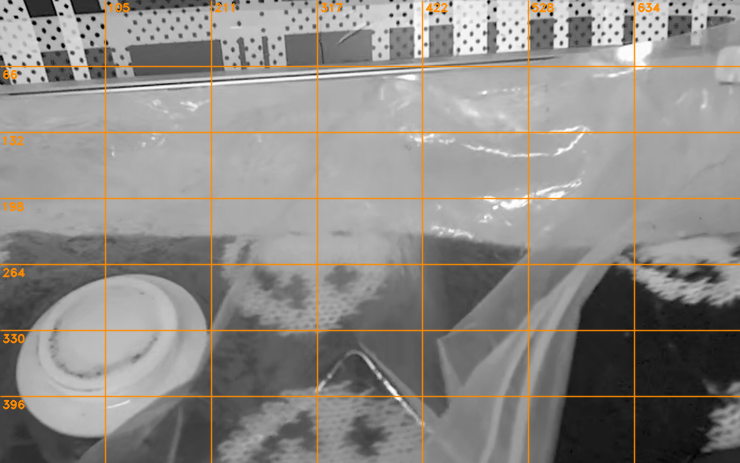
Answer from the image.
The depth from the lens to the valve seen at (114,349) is 22.6cm.
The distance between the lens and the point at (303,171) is 34.9cm.
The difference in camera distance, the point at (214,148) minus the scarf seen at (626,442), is 18.6cm.
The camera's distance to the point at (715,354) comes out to 18.6cm.
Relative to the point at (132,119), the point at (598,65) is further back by 9.8cm.
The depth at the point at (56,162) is 34.7cm.
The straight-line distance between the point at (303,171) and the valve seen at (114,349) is 15.7cm.
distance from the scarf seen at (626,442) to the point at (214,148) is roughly 27.4cm
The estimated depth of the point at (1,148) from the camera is 35.6cm.
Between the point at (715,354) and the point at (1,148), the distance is 37.9cm.
